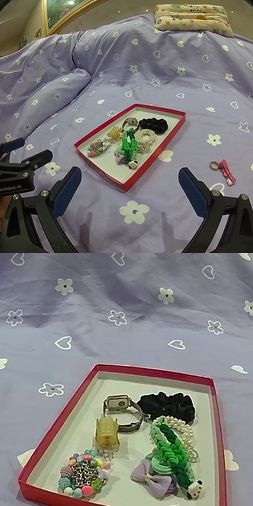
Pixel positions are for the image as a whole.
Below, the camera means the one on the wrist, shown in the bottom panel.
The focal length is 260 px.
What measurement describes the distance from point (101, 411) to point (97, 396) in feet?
0.14

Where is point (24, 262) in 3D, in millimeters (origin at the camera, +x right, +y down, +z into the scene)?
(-220, -293, 549)

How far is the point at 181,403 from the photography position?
1.267 ft

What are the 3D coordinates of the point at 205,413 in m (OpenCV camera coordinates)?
(0.127, 0.047, 0.396)

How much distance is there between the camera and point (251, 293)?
0.63m

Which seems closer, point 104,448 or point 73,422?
point 104,448

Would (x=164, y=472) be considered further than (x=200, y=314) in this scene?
No

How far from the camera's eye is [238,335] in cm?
61.7

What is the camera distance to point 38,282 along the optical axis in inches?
22.05

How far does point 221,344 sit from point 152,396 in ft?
0.92

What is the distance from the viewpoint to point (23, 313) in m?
0.56

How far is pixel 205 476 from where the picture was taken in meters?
0.28

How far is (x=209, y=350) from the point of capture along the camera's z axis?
0.55 meters

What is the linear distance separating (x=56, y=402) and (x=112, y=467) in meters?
0.15

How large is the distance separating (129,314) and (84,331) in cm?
12.2

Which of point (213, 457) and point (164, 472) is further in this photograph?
point (213, 457)

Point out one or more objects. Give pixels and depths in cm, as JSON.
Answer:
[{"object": "bed", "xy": [22, 284], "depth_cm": 56.0}]

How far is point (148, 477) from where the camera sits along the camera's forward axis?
0.26 m
